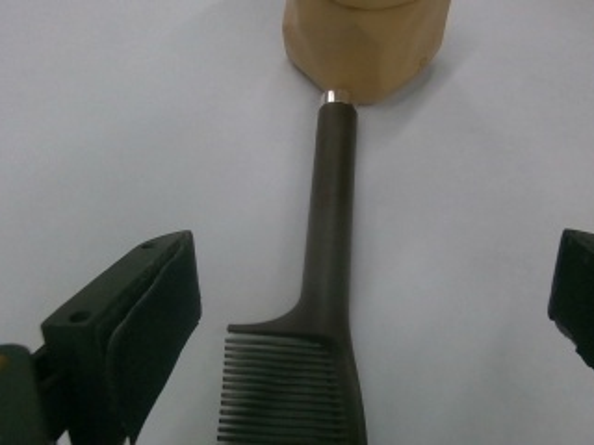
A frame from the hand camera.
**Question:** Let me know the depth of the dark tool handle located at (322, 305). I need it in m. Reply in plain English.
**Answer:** The range from the camera to the dark tool handle located at (322, 305) is 0.149 m.

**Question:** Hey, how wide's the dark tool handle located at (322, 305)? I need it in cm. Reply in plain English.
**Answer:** Side to side, the width of the dark tool handle located at (322, 305) is about 1.7 cm.

